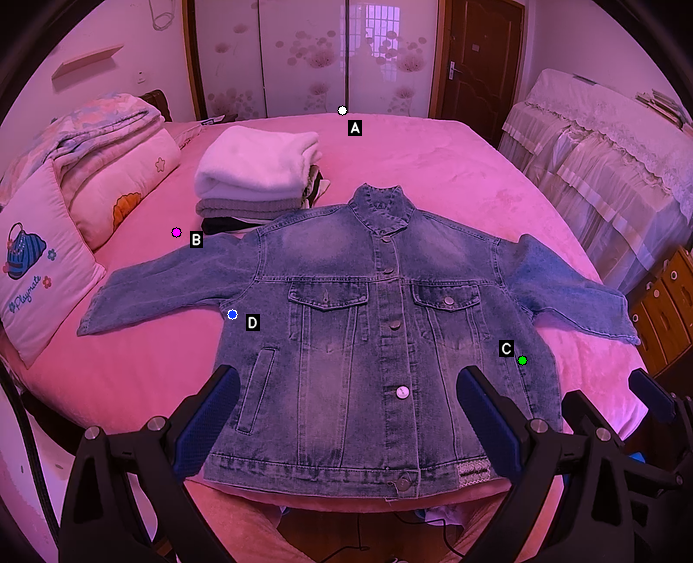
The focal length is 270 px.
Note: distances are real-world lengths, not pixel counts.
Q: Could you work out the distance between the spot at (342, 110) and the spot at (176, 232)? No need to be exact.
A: 195cm
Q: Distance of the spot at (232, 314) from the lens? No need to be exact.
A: 41cm
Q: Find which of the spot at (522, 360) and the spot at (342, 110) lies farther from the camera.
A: the spot at (342, 110)
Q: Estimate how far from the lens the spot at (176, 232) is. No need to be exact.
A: 60cm
